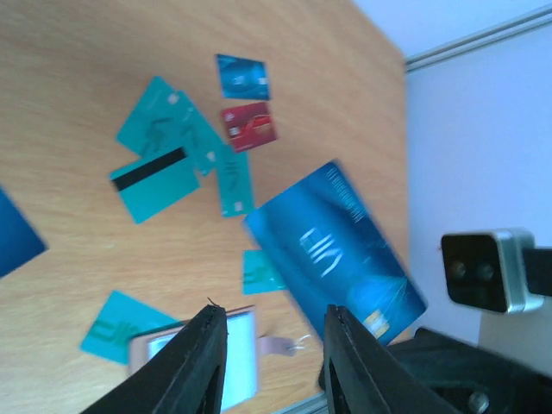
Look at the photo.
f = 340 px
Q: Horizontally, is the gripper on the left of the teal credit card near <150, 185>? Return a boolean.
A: false
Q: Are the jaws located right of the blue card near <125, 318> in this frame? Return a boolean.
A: true
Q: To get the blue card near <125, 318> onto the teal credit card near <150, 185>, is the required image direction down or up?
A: up
